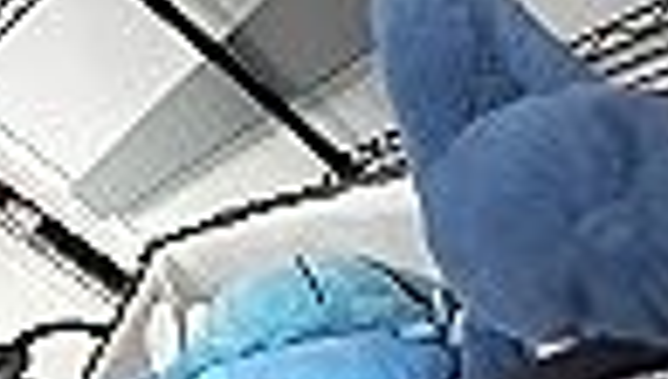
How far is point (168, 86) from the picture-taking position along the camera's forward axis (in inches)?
33.92

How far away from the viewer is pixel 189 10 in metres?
0.686

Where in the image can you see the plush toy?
(561,189)

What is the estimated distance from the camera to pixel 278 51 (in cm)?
66.3

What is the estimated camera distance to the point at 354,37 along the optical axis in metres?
0.582

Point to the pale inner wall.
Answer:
[251,244]

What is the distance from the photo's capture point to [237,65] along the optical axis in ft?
2.388

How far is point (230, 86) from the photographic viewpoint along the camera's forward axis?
2.545 ft

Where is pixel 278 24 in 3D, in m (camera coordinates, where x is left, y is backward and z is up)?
(0.058, -0.627, 0.172)

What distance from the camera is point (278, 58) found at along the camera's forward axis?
0.672 meters

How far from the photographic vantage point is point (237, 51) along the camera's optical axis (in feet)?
2.330
